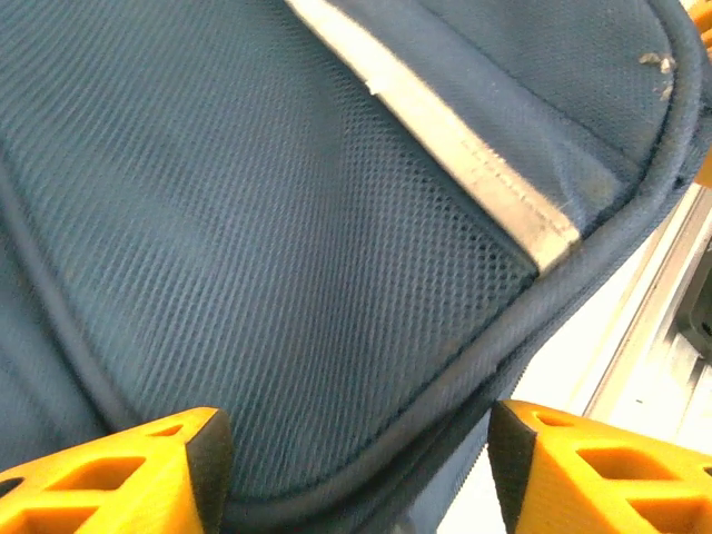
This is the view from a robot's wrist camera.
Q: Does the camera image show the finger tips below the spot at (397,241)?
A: Yes.
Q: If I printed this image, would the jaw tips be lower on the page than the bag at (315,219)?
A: Yes.
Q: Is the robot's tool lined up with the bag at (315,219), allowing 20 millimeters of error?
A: No.
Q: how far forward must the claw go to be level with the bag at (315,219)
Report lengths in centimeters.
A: I'd say 3.9 centimeters.
